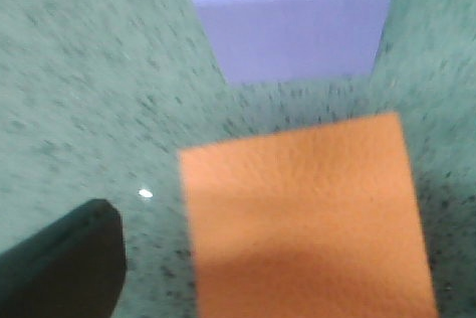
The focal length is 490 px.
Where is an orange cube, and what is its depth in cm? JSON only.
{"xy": [313, 277], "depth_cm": 11.9}
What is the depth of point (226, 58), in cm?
18.0
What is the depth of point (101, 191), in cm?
19.0
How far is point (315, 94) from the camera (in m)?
0.200
